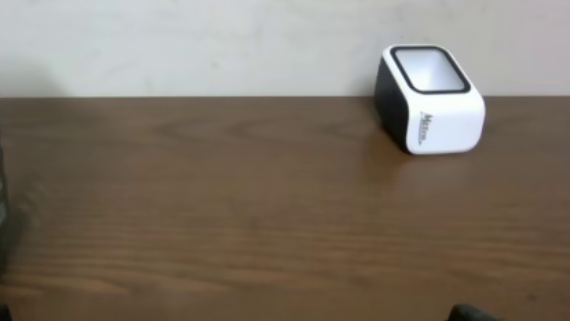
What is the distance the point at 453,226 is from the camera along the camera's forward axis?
41.0 centimetres

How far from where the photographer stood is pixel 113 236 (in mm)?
356

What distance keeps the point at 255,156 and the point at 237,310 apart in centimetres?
20.9

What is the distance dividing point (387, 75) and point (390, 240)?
21.9cm

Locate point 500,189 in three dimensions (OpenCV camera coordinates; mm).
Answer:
(210, 29, 470)

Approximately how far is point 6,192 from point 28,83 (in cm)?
32.2

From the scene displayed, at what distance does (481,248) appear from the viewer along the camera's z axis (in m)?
0.388

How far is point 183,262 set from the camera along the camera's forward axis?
1.114 feet

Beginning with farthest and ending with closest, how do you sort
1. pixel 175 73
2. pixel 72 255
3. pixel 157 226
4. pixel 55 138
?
pixel 175 73, pixel 55 138, pixel 157 226, pixel 72 255

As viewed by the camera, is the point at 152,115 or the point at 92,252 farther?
the point at 152,115

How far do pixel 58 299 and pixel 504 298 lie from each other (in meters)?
0.321

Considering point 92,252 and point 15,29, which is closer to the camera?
point 92,252

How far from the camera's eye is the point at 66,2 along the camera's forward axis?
515mm

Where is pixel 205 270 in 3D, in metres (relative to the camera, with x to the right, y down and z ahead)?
(-0.061, 0.084, 0.335)

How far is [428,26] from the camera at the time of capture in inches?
24.24

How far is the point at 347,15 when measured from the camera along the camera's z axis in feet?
1.928

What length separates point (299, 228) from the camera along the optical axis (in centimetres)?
39.0

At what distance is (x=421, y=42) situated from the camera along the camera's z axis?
625 millimetres

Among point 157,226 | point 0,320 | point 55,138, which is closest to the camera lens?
point 0,320

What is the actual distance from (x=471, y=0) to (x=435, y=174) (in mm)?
264

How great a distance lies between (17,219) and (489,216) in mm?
421

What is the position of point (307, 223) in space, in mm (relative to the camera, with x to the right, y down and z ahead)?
(18, 55, 394)

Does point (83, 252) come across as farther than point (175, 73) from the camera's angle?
No
